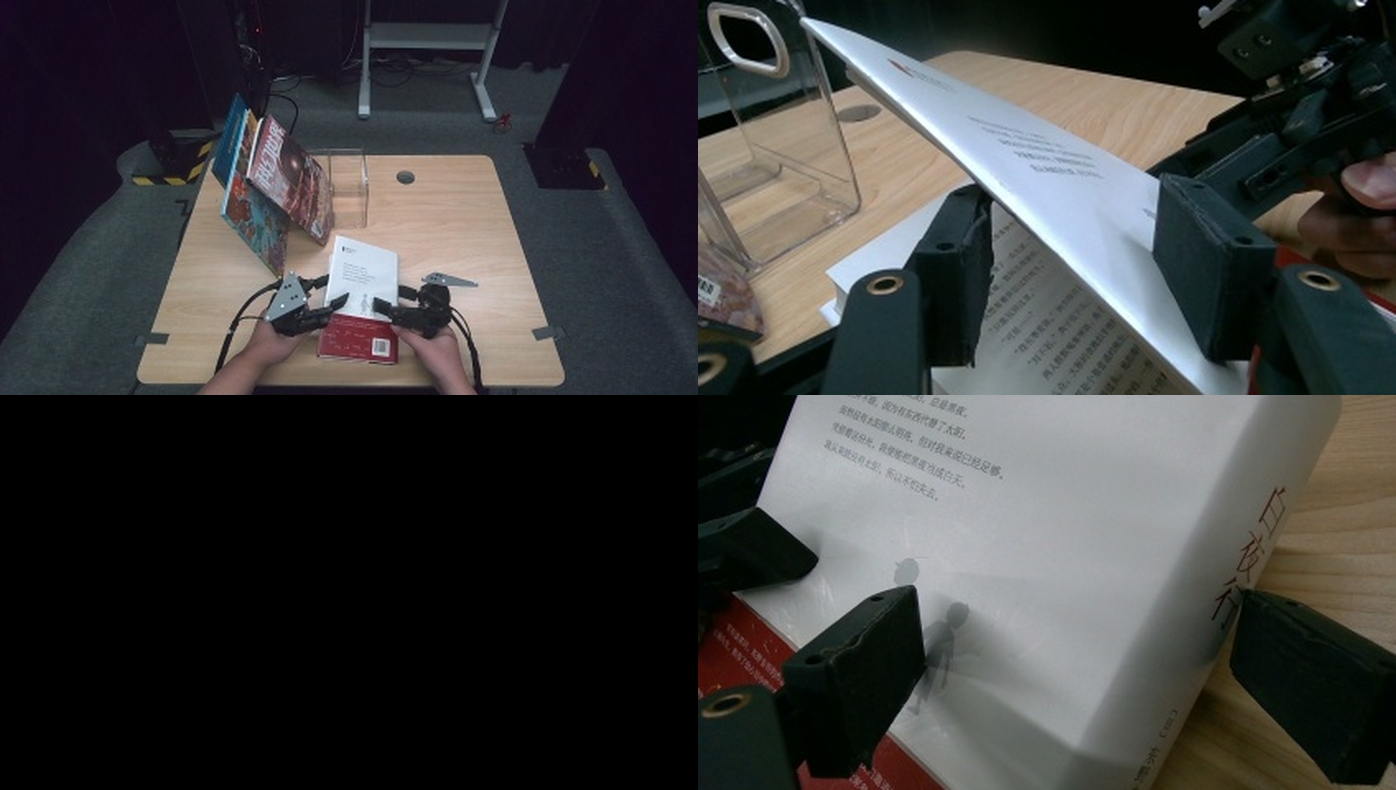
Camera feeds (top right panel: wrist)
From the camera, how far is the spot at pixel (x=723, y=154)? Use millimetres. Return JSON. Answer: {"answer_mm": 369}
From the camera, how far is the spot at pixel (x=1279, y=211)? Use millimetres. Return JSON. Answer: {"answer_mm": 287}
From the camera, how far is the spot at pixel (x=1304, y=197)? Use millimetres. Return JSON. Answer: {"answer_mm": 299}
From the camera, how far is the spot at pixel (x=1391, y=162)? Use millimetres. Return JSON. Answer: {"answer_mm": 160}
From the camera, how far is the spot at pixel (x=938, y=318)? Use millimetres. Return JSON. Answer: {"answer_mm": 73}
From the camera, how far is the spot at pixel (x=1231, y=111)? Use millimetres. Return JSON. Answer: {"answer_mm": 242}
